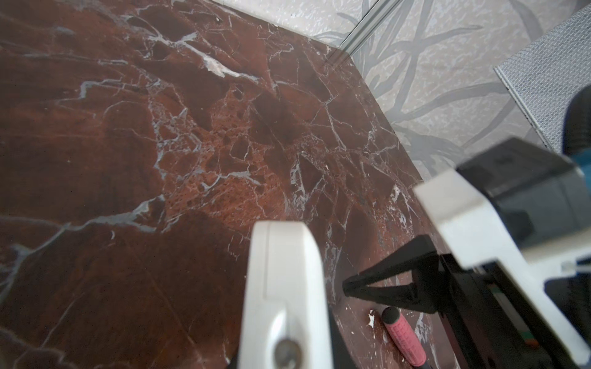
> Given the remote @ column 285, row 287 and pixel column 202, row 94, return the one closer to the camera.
The remote @ column 285, row 287, I think.
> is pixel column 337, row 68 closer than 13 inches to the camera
nope
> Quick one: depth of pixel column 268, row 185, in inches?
Close to 7.8 inches.
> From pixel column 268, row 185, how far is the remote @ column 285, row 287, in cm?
I'd say 14.7 centimetres.
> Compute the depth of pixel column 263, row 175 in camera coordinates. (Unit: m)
That's 0.200 metres.
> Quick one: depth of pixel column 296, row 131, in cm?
Roughly 26.2 centimetres.
